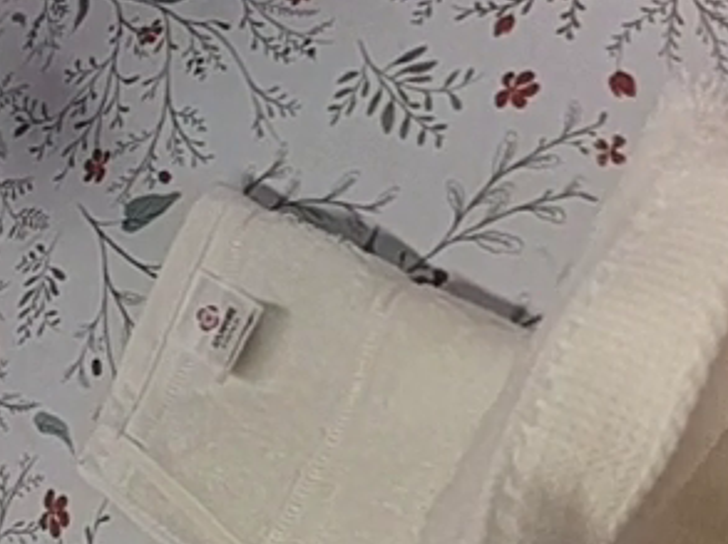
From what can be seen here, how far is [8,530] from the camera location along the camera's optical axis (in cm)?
33.7

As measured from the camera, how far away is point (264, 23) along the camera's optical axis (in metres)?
0.37

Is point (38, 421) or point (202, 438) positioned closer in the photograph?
point (202, 438)

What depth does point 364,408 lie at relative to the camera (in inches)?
10.77

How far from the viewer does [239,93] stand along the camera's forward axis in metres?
0.36

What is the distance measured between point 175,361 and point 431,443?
0.10 meters

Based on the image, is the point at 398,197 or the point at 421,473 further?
the point at 398,197

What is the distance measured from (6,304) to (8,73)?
16.0cm

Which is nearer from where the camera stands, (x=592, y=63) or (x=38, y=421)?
(x=592, y=63)

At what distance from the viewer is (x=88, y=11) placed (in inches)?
17.77

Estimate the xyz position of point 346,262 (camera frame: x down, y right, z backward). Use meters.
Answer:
(-0.003, -0.006, -0.282)

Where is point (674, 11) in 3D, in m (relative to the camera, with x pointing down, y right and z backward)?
(-0.094, 0.110, -0.279)

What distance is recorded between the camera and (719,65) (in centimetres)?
26.4

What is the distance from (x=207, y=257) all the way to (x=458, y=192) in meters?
0.10

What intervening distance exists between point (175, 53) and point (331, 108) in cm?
10.8

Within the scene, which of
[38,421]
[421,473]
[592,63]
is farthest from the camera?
[38,421]

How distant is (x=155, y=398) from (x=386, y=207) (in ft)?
0.37

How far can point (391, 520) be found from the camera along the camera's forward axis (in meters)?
0.26

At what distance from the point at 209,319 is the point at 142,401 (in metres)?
0.04

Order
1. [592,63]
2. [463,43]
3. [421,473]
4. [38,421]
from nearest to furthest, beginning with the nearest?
[421,473] < [592,63] < [463,43] < [38,421]

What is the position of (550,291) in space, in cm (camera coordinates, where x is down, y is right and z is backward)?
(0.6, 5.9, -26.4)

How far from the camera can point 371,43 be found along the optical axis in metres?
0.34

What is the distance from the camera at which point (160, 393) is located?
1.015ft
